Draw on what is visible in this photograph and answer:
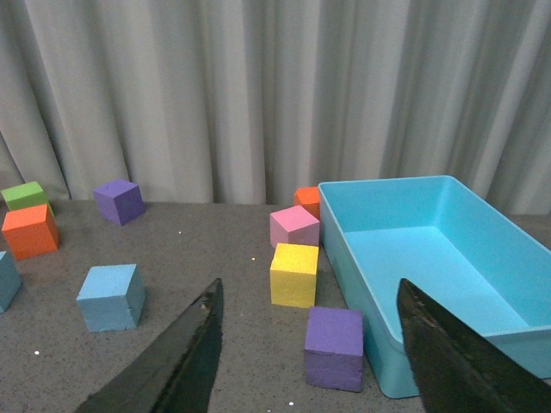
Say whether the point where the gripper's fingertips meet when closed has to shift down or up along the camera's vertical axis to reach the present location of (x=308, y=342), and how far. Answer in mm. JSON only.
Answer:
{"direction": "down", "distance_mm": 110}

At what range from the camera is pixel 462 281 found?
49.9 cm

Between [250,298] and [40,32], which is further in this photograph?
[40,32]

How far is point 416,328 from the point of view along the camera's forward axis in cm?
8.7

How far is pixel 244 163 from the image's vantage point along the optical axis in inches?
26.37

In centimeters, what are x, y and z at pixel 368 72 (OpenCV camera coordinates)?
(16.6, -24.7, 60.9)

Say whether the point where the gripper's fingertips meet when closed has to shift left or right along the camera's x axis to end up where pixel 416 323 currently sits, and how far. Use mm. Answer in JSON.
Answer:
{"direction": "right", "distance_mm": 28}

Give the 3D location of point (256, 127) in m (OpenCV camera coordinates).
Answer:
(-0.037, -0.154, 0.635)

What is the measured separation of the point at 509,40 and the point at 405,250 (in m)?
0.393

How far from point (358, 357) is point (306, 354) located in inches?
2.01

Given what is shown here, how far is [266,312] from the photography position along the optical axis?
454 millimetres

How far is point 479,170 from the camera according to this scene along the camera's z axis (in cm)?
65.7

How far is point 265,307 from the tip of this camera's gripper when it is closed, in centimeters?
37.8

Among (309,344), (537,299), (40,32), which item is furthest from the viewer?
(40,32)

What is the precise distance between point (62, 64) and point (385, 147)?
0.579 metres

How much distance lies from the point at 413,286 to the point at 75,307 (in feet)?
1.631

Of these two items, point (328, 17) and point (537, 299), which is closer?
point (537, 299)

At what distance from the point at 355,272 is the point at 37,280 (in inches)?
18.46

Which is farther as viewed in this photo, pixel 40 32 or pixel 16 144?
pixel 16 144

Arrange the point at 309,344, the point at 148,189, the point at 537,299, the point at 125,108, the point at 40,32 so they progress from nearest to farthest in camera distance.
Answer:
the point at 309,344 < the point at 537,299 < the point at 40,32 < the point at 125,108 < the point at 148,189

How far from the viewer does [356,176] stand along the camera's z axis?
710mm

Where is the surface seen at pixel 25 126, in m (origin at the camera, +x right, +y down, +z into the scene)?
(-0.468, -0.158, 0.634)

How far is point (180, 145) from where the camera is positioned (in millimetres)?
647

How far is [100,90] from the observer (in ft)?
1.977

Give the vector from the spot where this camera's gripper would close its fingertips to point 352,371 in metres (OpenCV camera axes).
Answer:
(0.069, 0.138, 0.240)

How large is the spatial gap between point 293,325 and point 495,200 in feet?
1.795

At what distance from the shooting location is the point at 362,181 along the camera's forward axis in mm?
575
